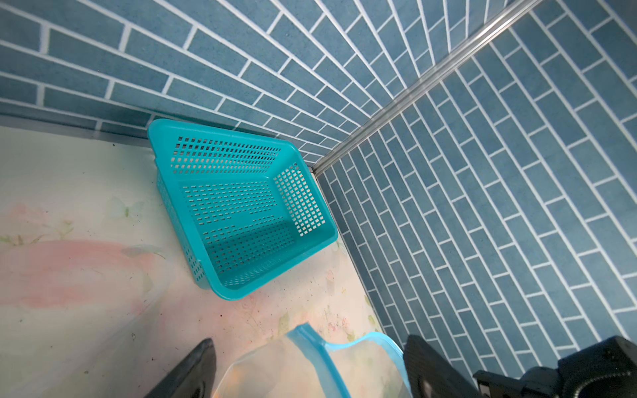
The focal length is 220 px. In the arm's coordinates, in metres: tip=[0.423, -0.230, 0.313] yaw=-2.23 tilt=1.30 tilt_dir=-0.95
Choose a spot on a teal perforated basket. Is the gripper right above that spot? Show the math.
Teal perforated basket: at (248, 212)
Where the gripper would land: (116, 396)
Error right in the image ≈ 0.105 m
Error up in the image ≈ 0.319 m
Image right, in the arm's axes = (cos(yaw), sin(yaw)) = (cos(-2.23), sin(-2.23)) = (-0.612, -0.790)
Image up, in the arm's axes = (-sin(yaw), cos(yaw)) = (0.790, -0.612)
Move = error right × image right + error up × image up = 0.105 × (-0.612, -0.790) + 0.319 × (0.790, -0.612) = (0.188, -0.278) m
New position = tip + move = (0.423, -0.230) + (0.188, -0.278) = (0.611, -0.508) m
Length of the move = √(0.188² + (-0.278)²) = 0.336 m
Lined up (within 0.02 m)? 0.336 ≥ 0.02, so no
